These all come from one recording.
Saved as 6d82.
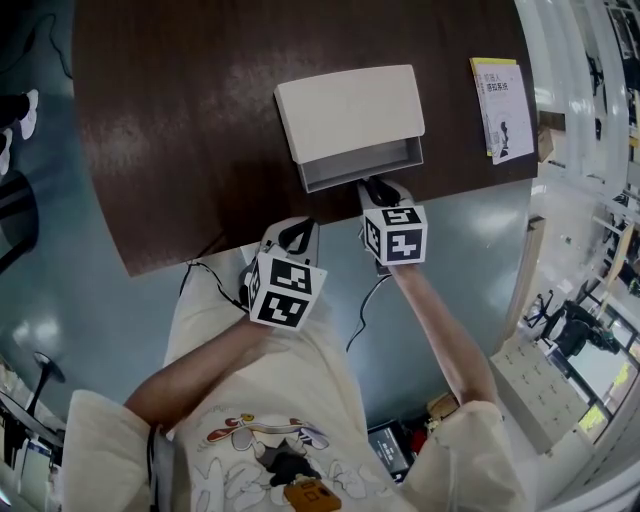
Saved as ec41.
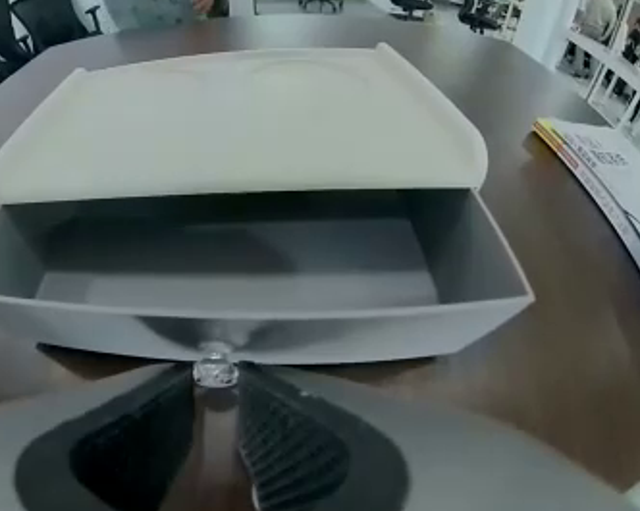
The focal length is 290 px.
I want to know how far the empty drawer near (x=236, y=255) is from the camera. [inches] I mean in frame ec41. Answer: 6.4 in.
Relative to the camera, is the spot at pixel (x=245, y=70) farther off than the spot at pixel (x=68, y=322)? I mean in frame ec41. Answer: Yep.
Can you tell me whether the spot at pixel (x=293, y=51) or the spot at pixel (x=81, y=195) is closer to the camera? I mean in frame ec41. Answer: The spot at pixel (x=81, y=195).
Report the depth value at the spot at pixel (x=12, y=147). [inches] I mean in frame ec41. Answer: 3.5 in.
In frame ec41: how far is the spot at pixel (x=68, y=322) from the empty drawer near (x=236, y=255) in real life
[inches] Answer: 3.8 in.
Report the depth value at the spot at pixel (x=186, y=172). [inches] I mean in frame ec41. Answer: 4.1 in.
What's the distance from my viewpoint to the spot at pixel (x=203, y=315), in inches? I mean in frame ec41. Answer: 3.9 in.
